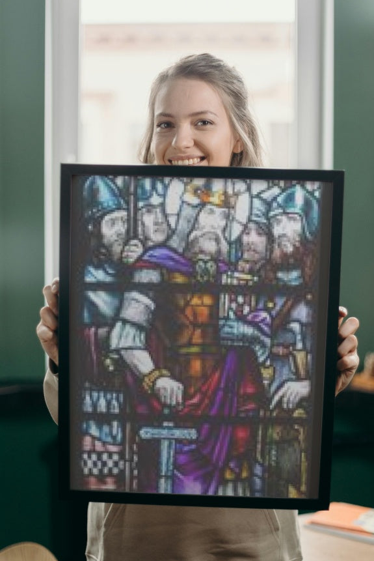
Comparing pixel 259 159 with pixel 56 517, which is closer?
pixel 259 159

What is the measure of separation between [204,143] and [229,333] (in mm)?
341

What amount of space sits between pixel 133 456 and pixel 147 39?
1.99 m

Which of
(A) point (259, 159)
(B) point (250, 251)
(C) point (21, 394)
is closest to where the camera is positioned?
(B) point (250, 251)

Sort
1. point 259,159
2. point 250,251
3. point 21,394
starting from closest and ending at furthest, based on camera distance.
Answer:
point 250,251
point 259,159
point 21,394

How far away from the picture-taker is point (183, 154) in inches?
42.4

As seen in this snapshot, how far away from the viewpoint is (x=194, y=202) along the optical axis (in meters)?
0.88

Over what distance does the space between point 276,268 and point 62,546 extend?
1.97m

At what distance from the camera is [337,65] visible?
250 cm

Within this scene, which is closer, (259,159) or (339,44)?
(259,159)

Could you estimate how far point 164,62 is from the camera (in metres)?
2.57

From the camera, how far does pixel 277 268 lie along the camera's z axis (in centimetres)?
88

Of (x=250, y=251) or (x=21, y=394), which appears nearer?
(x=250, y=251)

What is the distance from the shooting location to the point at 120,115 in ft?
8.52

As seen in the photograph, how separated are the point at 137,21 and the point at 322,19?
67 cm

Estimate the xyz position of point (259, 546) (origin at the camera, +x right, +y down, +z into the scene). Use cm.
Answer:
(10, 38, 101)

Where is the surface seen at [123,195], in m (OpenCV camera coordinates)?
(-0.08, -0.11, 0.88)

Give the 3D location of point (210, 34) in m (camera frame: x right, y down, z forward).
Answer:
(0.09, -0.89, 2.57)

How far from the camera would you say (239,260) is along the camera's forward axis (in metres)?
0.88

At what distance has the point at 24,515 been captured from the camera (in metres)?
2.50

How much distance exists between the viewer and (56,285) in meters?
0.93

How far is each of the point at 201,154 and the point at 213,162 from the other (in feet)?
0.08

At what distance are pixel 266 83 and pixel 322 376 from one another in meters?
1.90
